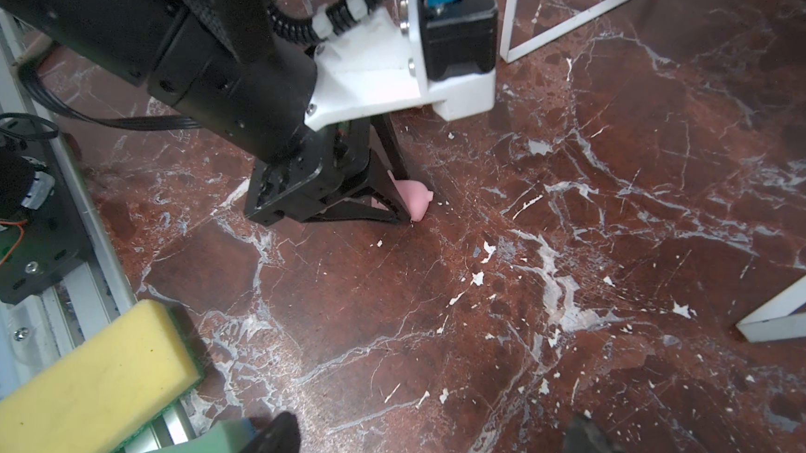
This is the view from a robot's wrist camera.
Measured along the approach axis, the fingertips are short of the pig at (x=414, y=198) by 6.8 inches.
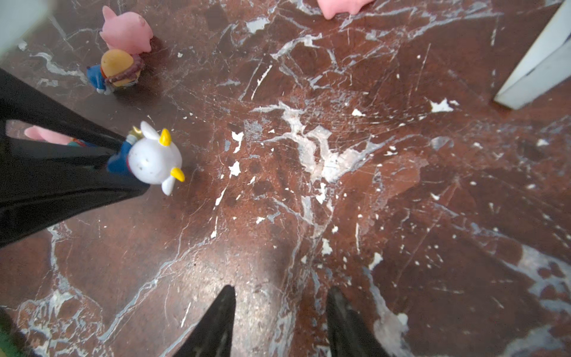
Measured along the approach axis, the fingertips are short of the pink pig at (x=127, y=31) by 6.4 inches.
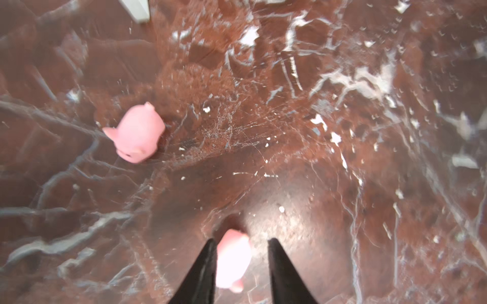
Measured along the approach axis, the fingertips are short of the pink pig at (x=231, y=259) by 0.9 inches.
